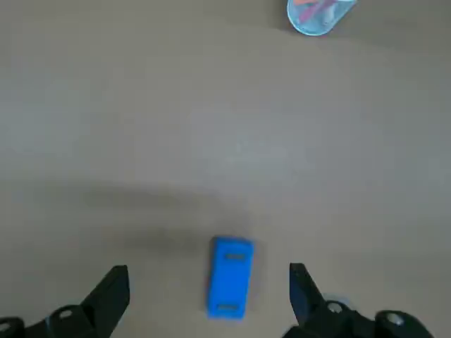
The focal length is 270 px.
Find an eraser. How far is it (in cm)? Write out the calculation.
Location: (230, 277)
Edge pixels: (226, 318), (232, 236)
Apparent span = √((232 − 226)² + (318 − 236)²) = 82 px
Actual span ≈ 11.6 cm
Distance from the camera = focal length × actual span / apparent span = 270 × 11.6 / 82 = 38.2 cm
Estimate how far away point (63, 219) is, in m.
0.395
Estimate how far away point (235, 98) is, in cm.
40.8
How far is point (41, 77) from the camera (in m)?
0.392
